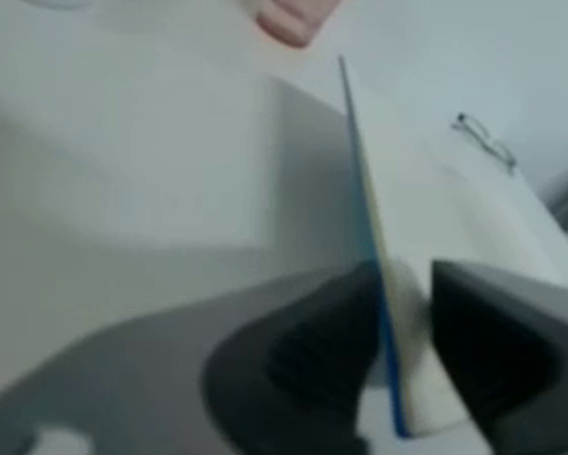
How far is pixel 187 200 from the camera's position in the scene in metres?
0.16

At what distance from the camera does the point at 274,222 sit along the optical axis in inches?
6.86

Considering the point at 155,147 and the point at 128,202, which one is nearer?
the point at 128,202

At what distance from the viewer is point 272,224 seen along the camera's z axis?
17.3cm

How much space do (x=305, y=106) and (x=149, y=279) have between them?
18.2cm

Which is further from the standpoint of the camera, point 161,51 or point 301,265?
point 161,51

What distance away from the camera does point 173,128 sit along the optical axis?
17.5 centimetres

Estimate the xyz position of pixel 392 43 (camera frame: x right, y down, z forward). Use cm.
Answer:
(14.2, -25.6, 36.0)

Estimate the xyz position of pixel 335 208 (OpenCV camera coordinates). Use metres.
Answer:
(0.032, -0.012, 0.199)

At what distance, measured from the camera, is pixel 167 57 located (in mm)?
202

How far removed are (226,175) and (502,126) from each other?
1.801ft

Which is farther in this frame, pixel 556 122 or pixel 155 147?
pixel 556 122

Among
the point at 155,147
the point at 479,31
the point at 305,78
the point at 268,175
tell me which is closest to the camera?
the point at 155,147

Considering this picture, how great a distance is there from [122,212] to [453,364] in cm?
14.0

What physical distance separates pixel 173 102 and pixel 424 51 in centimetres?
36.9

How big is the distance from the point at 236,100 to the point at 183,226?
10.8 cm

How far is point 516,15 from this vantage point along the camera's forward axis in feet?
0.94

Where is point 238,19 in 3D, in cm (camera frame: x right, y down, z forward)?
(-6.2, -20.8, 28.2)

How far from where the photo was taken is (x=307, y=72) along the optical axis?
0.28 m

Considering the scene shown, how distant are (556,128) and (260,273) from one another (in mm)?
685

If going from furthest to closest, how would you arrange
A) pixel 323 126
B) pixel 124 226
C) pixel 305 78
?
pixel 305 78, pixel 323 126, pixel 124 226

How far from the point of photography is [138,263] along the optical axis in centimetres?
13.3

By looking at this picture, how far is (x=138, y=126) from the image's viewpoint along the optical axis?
0.541 feet
